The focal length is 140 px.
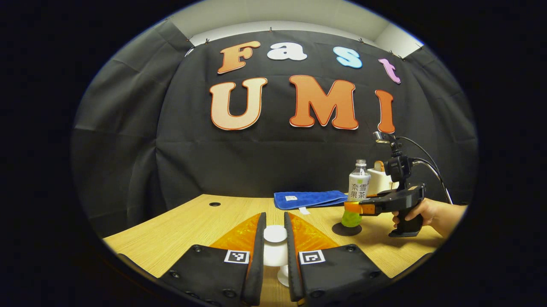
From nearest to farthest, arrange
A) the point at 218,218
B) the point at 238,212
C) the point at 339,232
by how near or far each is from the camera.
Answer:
the point at 339,232 < the point at 218,218 < the point at 238,212

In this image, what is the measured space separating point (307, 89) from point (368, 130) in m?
0.386

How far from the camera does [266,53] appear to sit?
56.6 centimetres

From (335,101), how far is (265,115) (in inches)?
13.78

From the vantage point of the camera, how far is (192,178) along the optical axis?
24.93 inches

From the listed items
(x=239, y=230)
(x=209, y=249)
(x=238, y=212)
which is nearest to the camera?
(x=209, y=249)

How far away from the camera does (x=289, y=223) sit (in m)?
0.121

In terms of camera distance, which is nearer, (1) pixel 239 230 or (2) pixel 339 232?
(1) pixel 239 230

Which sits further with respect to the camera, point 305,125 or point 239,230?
point 305,125

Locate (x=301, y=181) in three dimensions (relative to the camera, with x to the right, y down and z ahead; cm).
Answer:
(13.5, 14.1, 65.3)

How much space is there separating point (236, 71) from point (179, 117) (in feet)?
1.360

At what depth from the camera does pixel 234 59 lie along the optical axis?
0.564 metres

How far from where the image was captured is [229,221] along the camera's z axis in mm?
405

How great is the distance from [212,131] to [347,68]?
0.845 m

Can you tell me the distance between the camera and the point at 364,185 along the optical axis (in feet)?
0.913

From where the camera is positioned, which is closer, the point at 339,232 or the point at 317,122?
the point at 339,232

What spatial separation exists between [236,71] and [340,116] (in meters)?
0.602

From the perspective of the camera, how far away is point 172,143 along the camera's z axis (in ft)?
1.900

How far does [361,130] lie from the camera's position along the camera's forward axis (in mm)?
570

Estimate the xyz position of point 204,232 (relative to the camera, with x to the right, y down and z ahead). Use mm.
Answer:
(-207, 257, 308)

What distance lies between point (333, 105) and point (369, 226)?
591mm

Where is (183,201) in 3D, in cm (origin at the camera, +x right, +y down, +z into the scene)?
(-52.5, 29.6, 62.0)

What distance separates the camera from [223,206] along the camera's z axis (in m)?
0.537
